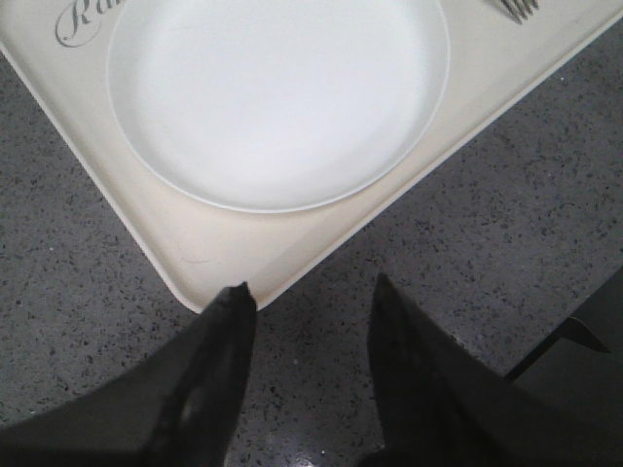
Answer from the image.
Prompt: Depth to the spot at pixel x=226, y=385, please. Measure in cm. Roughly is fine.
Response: 10 centimeters

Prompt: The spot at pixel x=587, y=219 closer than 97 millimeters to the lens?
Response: No

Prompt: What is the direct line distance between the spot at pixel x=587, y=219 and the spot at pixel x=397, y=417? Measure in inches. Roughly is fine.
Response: 7 inches

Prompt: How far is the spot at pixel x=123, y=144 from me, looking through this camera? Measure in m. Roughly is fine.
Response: 0.27 meters

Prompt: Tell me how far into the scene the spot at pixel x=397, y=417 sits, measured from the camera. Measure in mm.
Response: 100 millimeters

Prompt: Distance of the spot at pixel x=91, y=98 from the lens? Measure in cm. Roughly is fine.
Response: 28 centimeters

